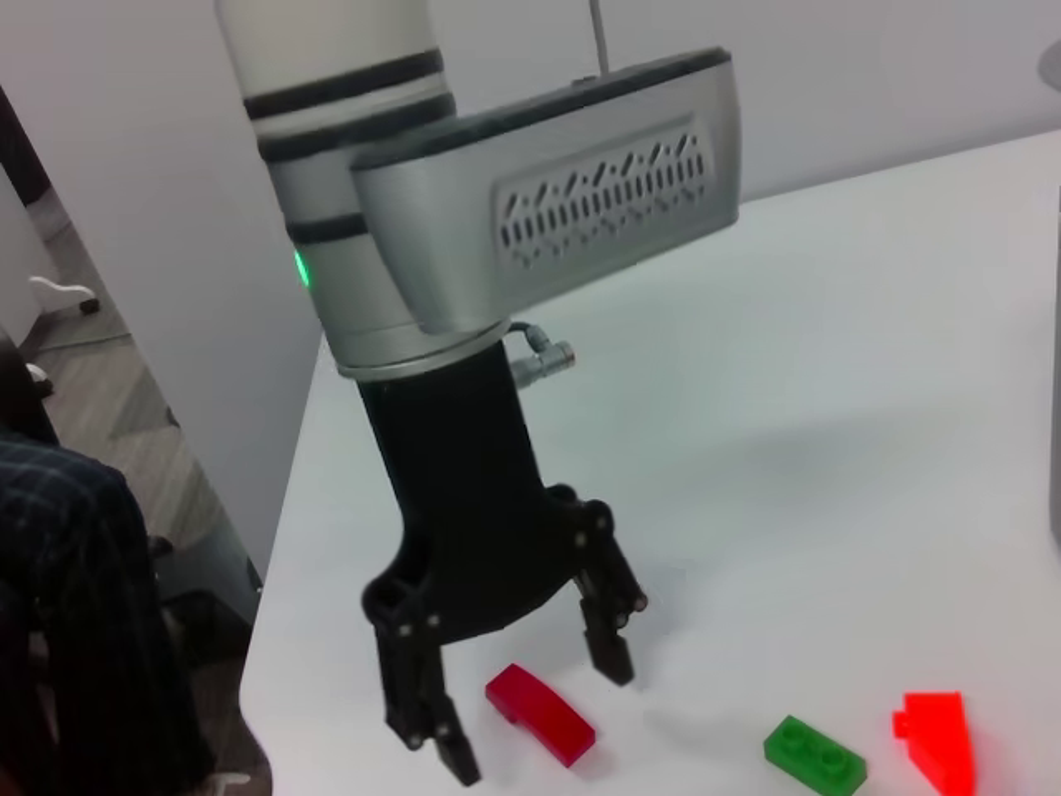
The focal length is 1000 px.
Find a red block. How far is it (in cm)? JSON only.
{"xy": [521, 697], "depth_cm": 38.7}
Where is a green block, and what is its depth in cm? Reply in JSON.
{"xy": [808, 755], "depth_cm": 34.4}
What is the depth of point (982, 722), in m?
0.349
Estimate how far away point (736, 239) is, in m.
0.694
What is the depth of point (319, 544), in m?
0.515
